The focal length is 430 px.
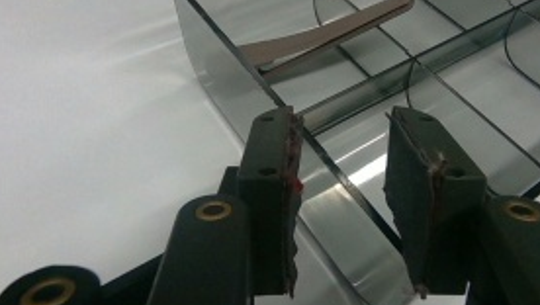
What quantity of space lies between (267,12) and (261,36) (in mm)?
12

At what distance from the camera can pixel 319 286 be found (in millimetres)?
127

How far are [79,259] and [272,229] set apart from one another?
0.280ft

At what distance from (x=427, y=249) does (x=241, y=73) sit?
0.07m

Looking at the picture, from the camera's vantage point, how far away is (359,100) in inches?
5.79

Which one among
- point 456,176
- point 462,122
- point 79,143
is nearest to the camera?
point 456,176

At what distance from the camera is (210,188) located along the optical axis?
0.15 meters

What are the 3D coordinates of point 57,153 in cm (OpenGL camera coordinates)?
(-7.5, 0.0, -15.6)

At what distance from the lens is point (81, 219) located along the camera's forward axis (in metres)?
0.14

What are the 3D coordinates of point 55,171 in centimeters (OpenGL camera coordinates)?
(-7.3, -0.6, -15.2)

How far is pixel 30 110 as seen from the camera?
168mm

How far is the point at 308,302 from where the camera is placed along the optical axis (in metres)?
0.12

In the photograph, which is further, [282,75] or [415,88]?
[282,75]

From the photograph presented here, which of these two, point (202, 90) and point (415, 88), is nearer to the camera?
point (415, 88)

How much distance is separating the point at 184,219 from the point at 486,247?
48 millimetres

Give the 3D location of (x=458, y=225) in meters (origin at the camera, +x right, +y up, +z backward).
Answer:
(0.033, -0.013, -0.072)

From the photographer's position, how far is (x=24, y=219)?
142 mm

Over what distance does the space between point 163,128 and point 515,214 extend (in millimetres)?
125

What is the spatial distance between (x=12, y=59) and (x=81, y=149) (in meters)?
0.06

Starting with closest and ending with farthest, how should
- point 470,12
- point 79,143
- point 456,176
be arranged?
point 456,176, point 79,143, point 470,12

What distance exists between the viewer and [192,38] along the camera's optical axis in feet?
0.49

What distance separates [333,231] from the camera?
4.34 inches

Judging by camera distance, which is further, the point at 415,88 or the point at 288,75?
the point at 288,75
